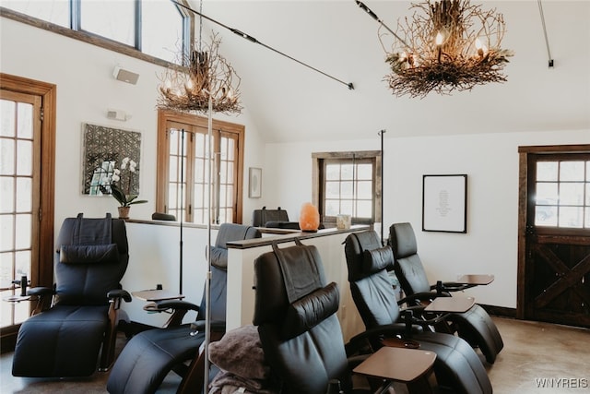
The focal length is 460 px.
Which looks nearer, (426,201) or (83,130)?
(83,130)

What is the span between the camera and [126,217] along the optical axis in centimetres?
485

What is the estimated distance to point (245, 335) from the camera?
2326mm

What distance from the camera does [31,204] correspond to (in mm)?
4375

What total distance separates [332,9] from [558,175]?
3.32m

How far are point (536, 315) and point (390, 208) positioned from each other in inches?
87.3

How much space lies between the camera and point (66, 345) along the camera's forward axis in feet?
11.4

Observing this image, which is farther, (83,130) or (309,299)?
(83,130)

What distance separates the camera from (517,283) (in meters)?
5.53

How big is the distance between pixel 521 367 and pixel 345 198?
11.5ft

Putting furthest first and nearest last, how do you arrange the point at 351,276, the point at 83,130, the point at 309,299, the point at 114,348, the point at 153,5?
the point at 153,5, the point at 83,130, the point at 114,348, the point at 351,276, the point at 309,299

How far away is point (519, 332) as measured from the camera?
5027 millimetres

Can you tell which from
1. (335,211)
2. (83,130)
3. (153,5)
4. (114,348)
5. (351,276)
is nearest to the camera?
(351,276)

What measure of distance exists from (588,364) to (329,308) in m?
3.09

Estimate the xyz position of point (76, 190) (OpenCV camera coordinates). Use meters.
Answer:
(-2.26, -0.07, 4.70)

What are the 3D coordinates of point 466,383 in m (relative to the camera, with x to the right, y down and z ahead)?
(1.06, 1.15, 2.82)

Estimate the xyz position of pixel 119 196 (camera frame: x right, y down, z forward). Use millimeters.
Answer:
(-1862, -10, 4824)

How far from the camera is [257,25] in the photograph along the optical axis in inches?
225

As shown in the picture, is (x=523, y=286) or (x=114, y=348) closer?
(x=114, y=348)

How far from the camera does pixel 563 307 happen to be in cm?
539

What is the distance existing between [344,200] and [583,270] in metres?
3.19

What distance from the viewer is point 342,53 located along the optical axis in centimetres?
555

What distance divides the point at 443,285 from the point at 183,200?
11.4ft
